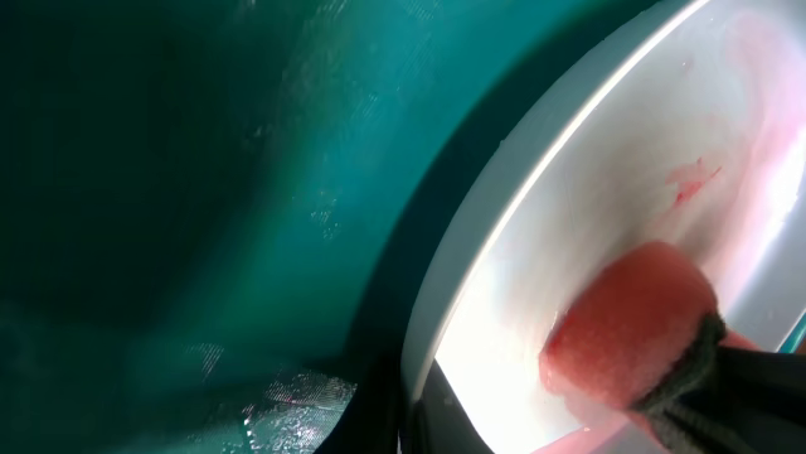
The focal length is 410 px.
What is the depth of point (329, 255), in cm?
7.6
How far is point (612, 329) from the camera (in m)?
0.114
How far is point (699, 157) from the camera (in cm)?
11.5
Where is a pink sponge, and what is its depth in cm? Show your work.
Pixel: (622, 338)
Edge pixels: (579, 389), (685, 257)
Apparent span = √((685 − 579)² + (389 − 257)²) = 169 px
Actual span ≈ 5.1 cm
Distance from the camera = focal length × actual span / apparent span = 410 × 5.1 / 169 = 12.4 cm
